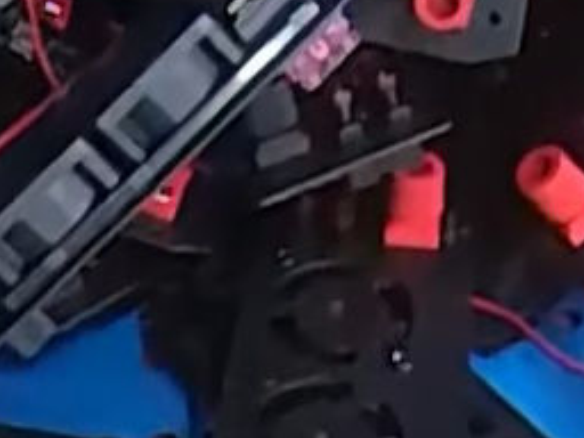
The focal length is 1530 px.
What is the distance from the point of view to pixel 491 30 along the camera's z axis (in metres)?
0.39

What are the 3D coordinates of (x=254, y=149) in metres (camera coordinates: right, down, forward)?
(-0.009, -0.017, 0.365)

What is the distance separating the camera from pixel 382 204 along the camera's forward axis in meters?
0.39

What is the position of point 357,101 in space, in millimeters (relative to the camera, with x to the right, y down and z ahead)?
(15, -28, 365)

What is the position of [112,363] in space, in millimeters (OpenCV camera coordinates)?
(-53, 43, 453)

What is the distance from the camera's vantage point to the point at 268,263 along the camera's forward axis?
393mm

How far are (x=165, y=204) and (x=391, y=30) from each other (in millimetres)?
75

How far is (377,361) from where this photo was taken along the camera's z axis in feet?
1.22

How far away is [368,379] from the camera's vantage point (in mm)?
369

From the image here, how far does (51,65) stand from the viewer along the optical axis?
0.40 meters

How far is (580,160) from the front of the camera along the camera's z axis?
0.37 meters

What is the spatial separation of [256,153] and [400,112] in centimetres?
3.6

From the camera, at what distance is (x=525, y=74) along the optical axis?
42.7cm

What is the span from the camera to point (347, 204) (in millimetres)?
387
